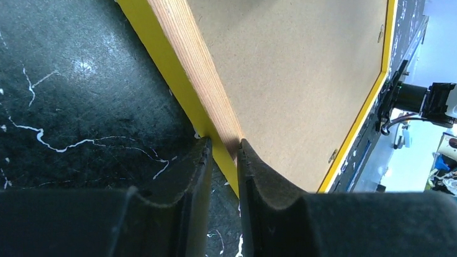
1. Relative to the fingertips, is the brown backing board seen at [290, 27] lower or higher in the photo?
higher
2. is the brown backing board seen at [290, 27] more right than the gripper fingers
yes
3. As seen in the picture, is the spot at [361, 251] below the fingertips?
yes
